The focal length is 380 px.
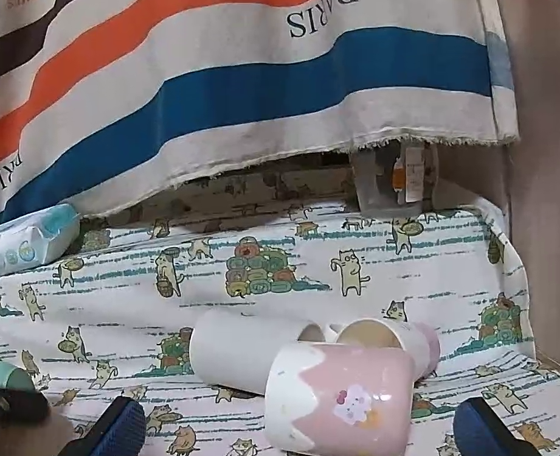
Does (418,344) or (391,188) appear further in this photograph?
(391,188)

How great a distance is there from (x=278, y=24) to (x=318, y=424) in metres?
0.41

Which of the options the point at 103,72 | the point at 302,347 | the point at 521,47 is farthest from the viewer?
the point at 103,72

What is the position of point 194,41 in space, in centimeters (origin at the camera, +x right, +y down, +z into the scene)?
(-9.1, -20.0, 35.4)

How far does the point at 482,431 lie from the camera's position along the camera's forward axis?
0.08m

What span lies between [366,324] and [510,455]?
10.23 inches

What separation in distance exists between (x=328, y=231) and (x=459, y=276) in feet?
0.56

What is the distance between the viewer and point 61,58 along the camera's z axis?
1.347 ft

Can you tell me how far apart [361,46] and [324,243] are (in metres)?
0.21

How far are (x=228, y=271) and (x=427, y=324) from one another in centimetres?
23.8

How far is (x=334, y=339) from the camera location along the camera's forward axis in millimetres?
341

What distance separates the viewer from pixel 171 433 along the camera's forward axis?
28.7 centimetres

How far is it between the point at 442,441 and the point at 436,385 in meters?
0.10

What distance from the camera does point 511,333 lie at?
0.39 m

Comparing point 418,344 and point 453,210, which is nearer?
point 418,344

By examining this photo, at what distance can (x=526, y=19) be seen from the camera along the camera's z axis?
0.971 feet

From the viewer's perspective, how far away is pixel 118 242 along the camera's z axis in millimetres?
482

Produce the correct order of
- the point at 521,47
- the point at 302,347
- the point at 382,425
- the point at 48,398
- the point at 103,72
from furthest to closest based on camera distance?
the point at 103,72, the point at 48,398, the point at 521,47, the point at 302,347, the point at 382,425

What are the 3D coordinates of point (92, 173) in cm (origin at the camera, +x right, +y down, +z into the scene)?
(-24.5, -8.0, 44.7)

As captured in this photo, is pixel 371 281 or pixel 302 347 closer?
pixel 302 347

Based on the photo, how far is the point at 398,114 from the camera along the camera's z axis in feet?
1.07

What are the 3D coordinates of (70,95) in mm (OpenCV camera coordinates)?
(-275, -187, 420)

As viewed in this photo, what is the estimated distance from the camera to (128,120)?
416 mm
